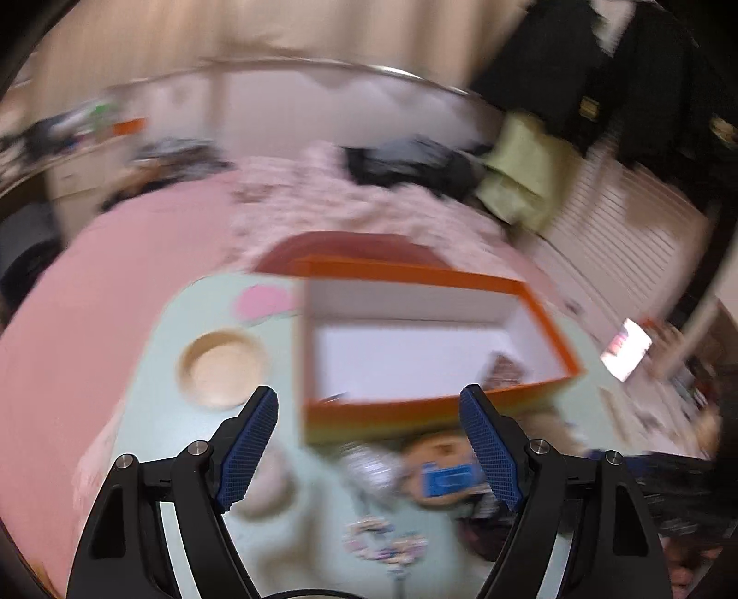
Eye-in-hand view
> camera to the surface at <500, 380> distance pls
226 millimetres.
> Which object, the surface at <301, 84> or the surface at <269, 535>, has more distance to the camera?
The surface at <301, 84>.
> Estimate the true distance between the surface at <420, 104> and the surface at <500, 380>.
1339 millimetres.
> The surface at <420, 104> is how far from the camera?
1057 millimetres.
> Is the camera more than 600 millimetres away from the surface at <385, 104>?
Yes.
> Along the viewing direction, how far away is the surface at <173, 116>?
883 millimetres.
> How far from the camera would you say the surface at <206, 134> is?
1005 millimetres.
